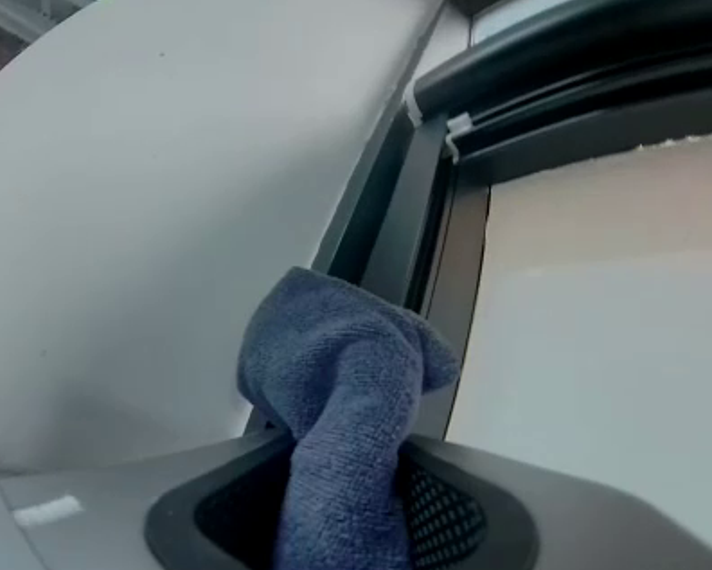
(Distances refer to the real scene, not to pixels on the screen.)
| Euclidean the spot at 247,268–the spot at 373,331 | 11.9 centimetres |
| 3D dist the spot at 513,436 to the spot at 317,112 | 30.3 centimetres |
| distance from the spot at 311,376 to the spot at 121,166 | 17.6 centimetres |
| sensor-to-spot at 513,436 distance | 13.1 centimetres |
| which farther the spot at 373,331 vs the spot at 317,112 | The spot at 317,112 |
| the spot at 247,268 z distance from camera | 18.1 centimetres |
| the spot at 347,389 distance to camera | 8.8 centimetres |
